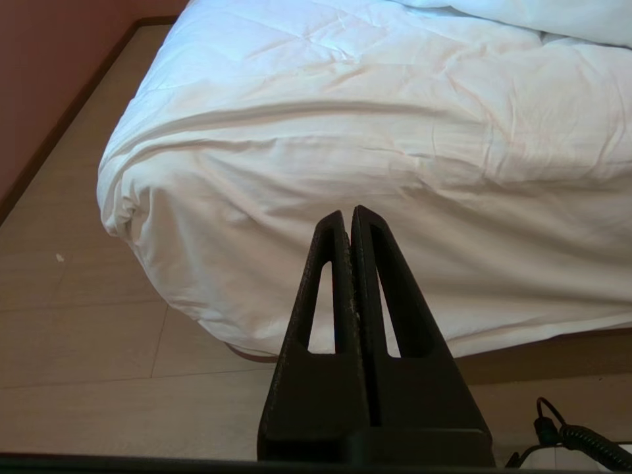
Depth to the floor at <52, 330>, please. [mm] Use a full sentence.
Looking through the camera, the floor at <52, 330> is about 974mm away.
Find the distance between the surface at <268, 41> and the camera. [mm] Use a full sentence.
The distance from the camera to the surface at <268, 41> is 588mm.
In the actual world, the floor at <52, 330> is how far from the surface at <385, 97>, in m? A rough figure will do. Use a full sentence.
The surface at <385, 97> lies at a distance from the floor at <52, 330> of about 0.93m.
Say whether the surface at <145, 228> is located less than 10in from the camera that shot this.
no
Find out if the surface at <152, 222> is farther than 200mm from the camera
yes
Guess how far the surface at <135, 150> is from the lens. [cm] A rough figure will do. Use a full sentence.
The camera is separated from the surface at <135, 150> by 45cm.
